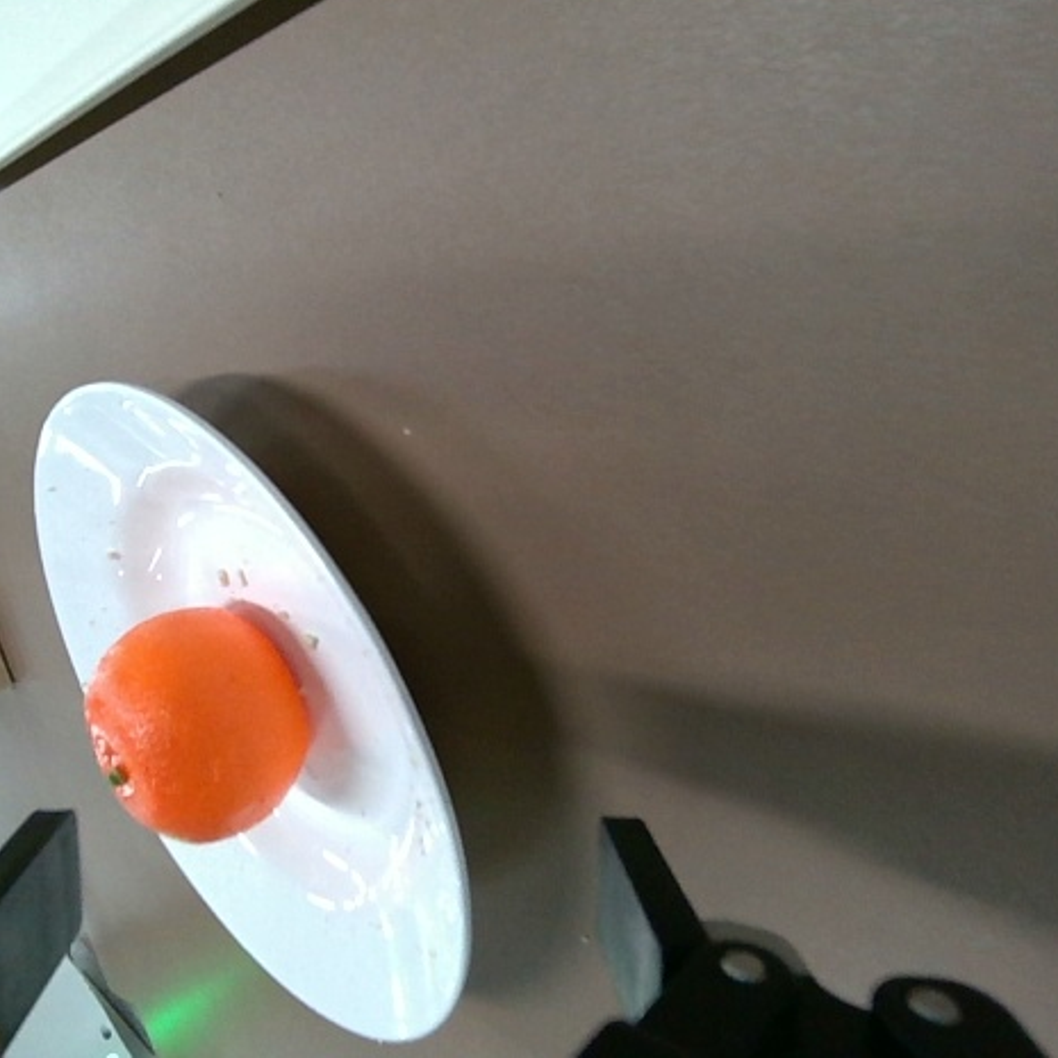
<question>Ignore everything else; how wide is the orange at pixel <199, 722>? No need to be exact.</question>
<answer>0.06 metres</answer>
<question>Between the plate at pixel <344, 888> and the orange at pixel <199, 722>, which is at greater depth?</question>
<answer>The plate</answer>
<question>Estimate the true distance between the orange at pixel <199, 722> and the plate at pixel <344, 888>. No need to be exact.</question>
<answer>0.09 metres</answer>
